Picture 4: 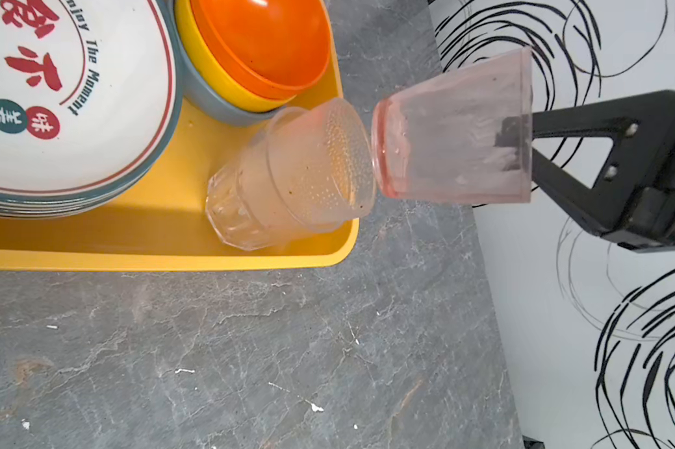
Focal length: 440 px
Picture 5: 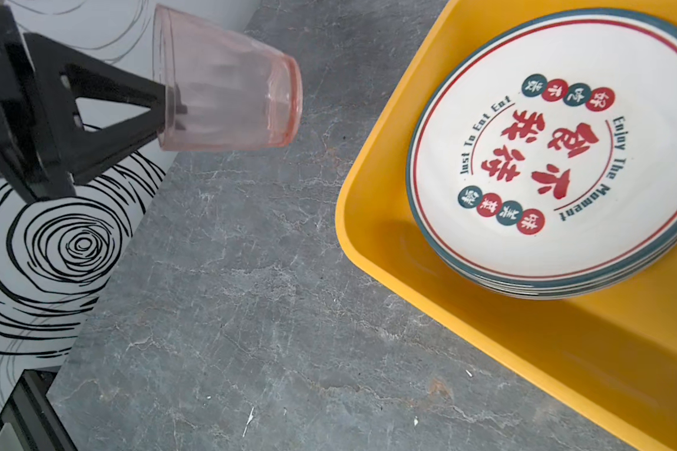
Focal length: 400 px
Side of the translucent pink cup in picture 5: left.
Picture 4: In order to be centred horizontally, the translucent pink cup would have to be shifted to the left.
